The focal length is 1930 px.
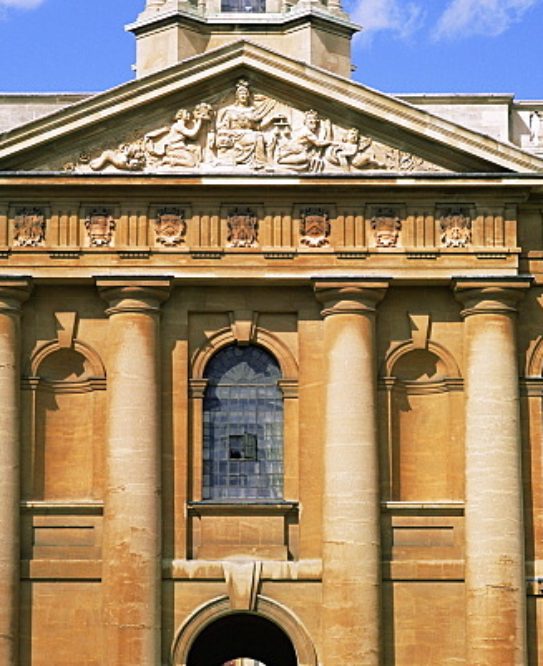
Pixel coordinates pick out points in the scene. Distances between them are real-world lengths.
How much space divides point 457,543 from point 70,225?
28.8ft

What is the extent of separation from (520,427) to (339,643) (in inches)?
197

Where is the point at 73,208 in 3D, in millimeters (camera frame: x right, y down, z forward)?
(-3489, -2199, 33933)

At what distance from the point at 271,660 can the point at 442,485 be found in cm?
562

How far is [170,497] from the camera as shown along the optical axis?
3346cm

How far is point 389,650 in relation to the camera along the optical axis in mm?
33070

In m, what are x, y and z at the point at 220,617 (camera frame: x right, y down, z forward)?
(-0.89, 4.90, 33.19)

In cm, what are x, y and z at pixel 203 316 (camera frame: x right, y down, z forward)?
(-121, -29, 3414)

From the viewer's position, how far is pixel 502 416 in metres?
33.4

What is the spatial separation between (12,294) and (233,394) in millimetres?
4271

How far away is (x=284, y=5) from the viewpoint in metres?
36.9

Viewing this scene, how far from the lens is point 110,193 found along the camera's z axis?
3392cm

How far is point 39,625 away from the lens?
3296cm

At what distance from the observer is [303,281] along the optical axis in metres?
33.8

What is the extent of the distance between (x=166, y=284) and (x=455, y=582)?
283 inches

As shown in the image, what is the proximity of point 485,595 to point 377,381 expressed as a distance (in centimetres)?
417

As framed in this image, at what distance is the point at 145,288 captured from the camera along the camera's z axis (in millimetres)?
33584

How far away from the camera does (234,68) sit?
112 ft
